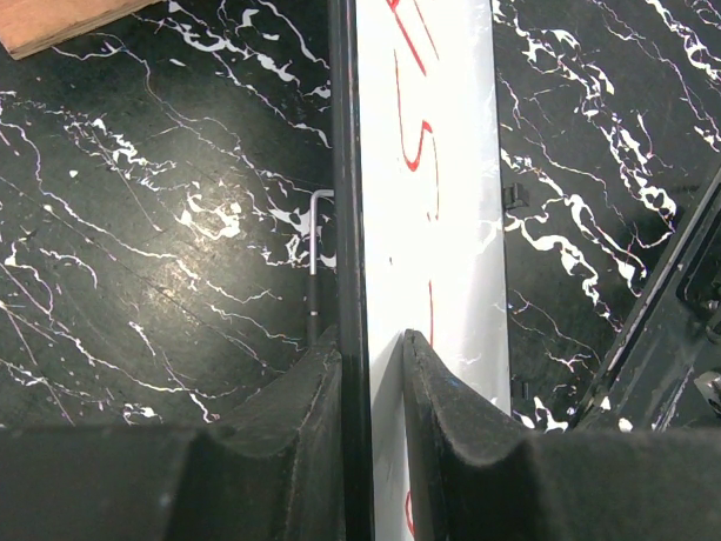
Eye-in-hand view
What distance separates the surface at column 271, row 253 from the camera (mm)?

363 mm

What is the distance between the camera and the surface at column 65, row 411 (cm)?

32.3 cm

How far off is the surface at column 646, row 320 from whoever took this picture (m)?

0.443 m

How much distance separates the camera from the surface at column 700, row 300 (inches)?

17.8 in

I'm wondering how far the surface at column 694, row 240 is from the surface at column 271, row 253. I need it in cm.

38.5 cm

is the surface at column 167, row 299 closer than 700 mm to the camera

yes

